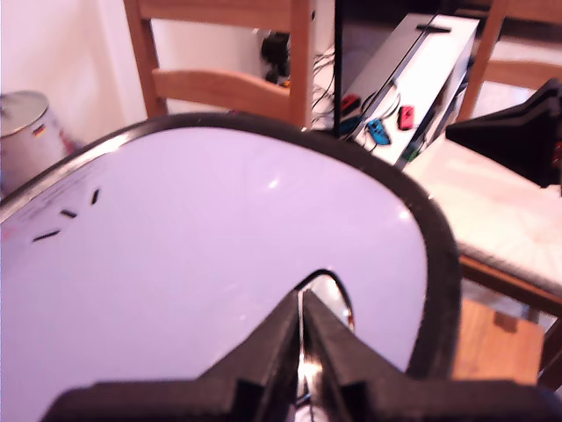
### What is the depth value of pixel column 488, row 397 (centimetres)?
5.3

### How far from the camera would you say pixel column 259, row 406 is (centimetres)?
7.0

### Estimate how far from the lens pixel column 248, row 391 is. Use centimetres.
6.3

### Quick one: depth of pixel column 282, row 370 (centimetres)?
9.1

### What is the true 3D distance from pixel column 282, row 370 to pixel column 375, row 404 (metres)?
0.042

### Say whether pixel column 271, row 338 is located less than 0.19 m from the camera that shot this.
yes

